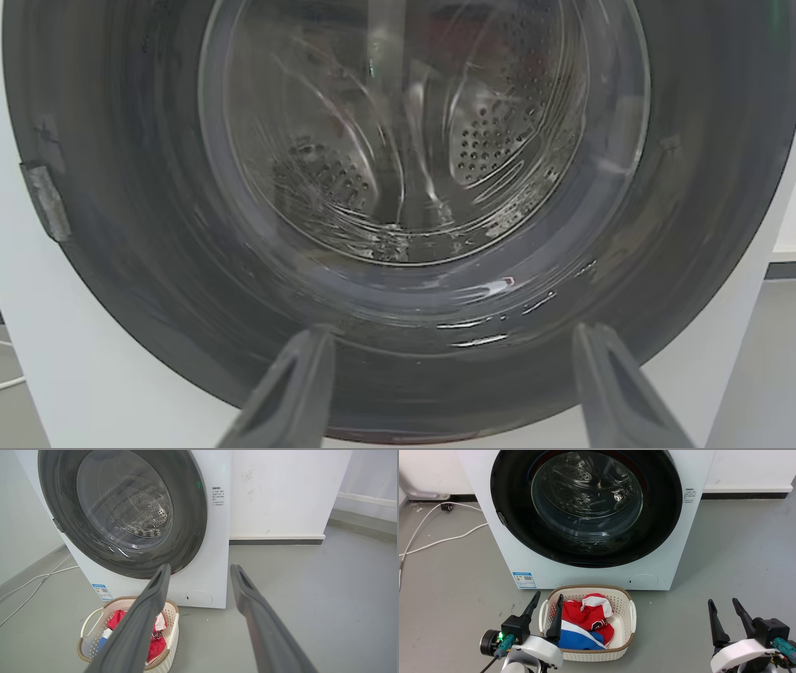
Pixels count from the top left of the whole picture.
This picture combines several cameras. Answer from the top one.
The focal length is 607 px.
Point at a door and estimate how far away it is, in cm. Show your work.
Position in the image: (103, 136)
Opposite edges: (21, 159), (784, 159)
Span in pixels = 784 - 21 = 763 px
True span ≈ 48.3 cm
Distance = focal length × true span / span in pixels = 607 × 48.3 / 763 = 38.4 cm
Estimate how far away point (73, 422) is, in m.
0.474
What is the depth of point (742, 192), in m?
0.432
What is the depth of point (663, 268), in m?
0.461
